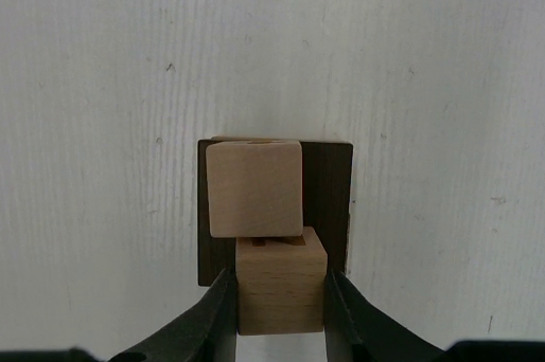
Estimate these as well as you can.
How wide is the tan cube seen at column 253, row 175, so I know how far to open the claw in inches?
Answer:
1.2 inches
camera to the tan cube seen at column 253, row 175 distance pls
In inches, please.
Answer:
5.2 inches
